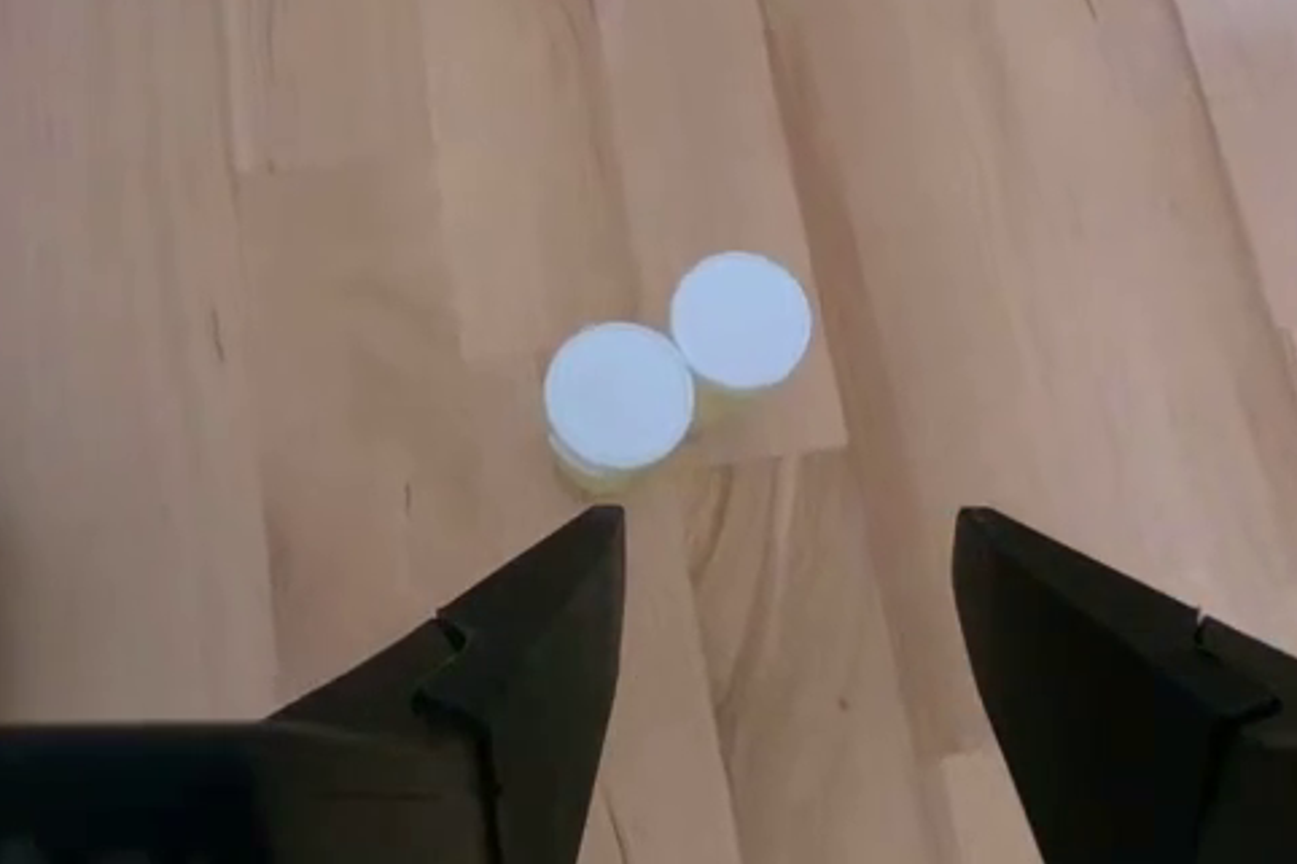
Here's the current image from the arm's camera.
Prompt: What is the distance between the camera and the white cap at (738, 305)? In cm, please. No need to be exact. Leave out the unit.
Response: 16

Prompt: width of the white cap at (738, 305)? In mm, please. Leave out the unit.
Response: 26

